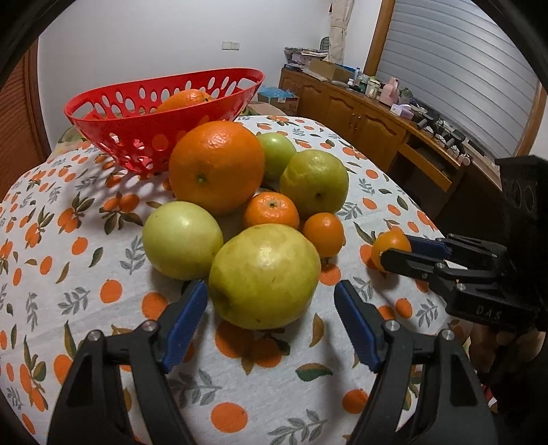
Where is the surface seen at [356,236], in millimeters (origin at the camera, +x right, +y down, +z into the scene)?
(83, 9, 196)

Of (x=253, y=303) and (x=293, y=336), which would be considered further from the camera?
(x=293, y=336)

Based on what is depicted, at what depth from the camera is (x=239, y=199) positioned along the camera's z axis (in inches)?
5.85

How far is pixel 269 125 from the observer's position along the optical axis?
35.1 centimetres

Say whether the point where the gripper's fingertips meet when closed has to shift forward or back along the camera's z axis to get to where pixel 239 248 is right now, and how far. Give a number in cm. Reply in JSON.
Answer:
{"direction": "back", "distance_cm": 3.1}

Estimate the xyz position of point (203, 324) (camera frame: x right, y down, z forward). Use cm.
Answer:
(-4.4, 6.2, 12.0)

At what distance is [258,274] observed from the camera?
0.090 meters

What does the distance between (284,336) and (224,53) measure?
2234mm

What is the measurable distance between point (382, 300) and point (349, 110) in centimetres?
151.4

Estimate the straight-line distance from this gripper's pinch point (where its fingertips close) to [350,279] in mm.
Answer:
72

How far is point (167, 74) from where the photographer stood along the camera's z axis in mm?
1378

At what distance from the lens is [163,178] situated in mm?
208

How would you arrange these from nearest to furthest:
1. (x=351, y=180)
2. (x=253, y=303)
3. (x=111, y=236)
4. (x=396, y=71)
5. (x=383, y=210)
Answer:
1. (x=253, y=303)
2. (x=111, y=236)
3. (x=383, y=210)
4. (x=351, y=180)
5. (x=396, y=71)

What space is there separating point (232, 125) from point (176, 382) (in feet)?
0.587

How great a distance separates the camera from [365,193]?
25.2 centimetres

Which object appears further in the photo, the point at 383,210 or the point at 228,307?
the point at 383,210

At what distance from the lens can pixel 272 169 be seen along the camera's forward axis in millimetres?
204

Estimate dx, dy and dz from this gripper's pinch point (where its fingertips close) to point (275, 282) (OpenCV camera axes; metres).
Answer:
(0.002, -0.011, -0.041)

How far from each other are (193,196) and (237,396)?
0.131 meters

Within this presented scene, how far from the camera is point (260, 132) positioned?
322 mm

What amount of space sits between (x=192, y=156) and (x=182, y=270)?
0.234 feet

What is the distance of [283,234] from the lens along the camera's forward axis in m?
0.106

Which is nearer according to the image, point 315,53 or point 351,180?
point 351,180

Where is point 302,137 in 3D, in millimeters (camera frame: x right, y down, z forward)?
(53, -155, 337)

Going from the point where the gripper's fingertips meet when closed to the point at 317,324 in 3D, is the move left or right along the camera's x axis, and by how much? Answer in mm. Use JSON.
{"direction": "right", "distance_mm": 32}

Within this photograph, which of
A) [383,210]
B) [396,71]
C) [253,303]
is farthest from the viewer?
[396,71]

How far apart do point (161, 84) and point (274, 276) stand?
35.7 cm
